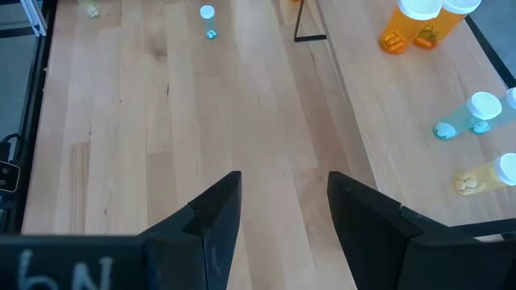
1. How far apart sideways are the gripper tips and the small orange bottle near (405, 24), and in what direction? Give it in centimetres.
Right: 16.7 cm
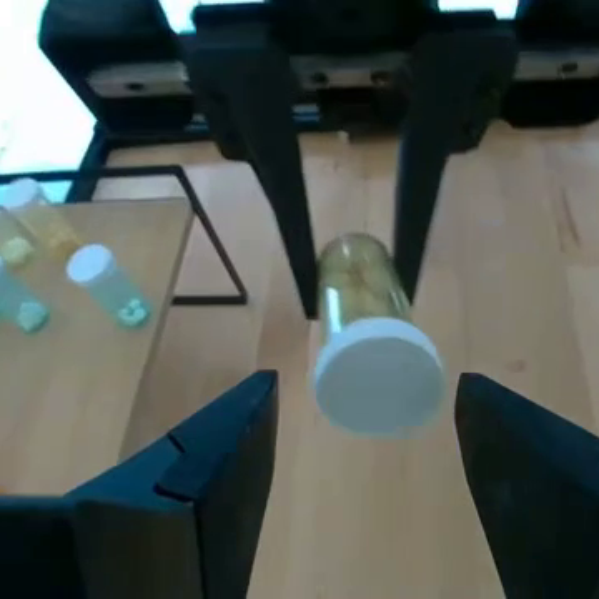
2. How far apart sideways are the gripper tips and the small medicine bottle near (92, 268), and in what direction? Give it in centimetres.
Left: 14.4 cm
